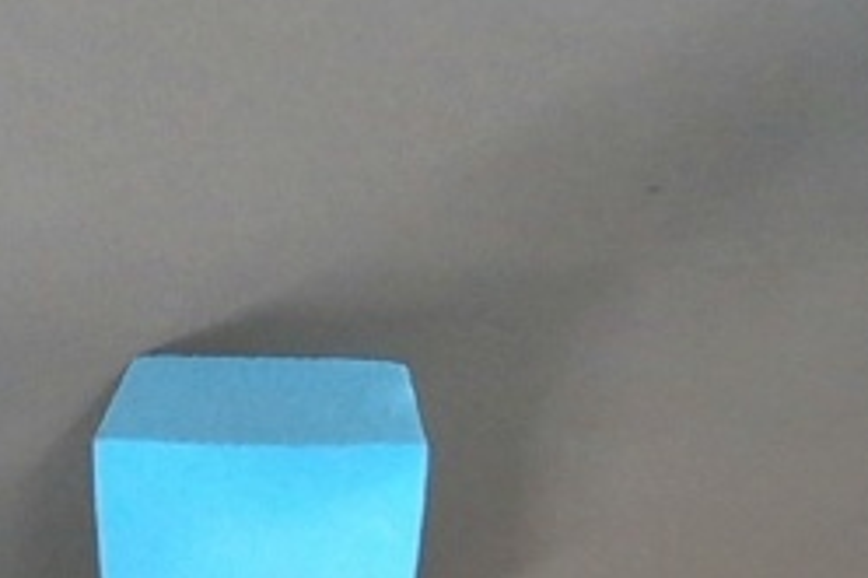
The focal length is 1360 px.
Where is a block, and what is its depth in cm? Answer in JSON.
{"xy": [260, 558], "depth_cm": 21.4}
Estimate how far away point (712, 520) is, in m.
0.297
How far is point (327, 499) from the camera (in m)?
0.211
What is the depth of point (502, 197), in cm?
27.8
